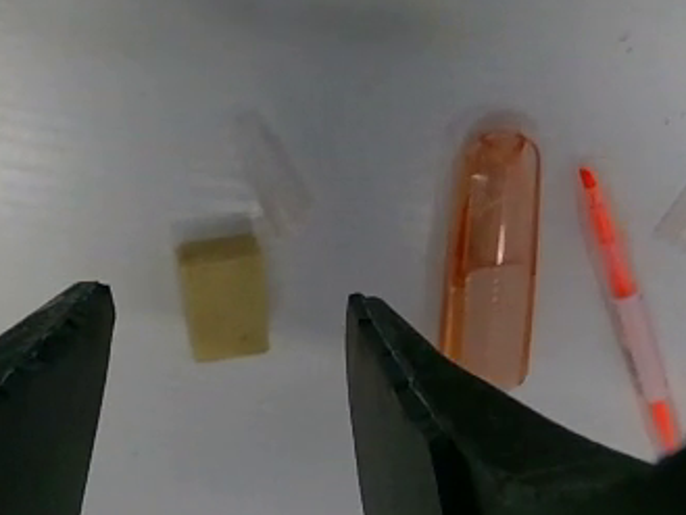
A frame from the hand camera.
Question: camera to point column 384, row 338 distance pls
Tell me briefly.
Answer: Looking through the camera, point column 384, row 338 is about 11.7 cm away.

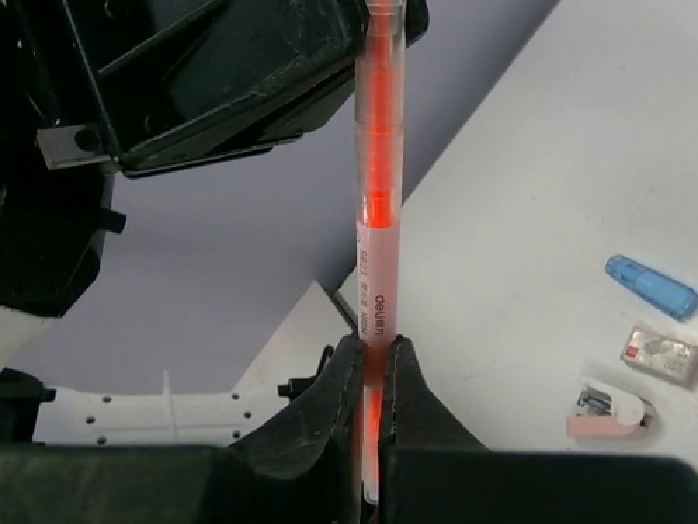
Question: camera to point column 388, row 339 distance pls
Tell me briefly.
Answer: Looking through the camera, point column 388, row 339 is about 13.2 cm away.

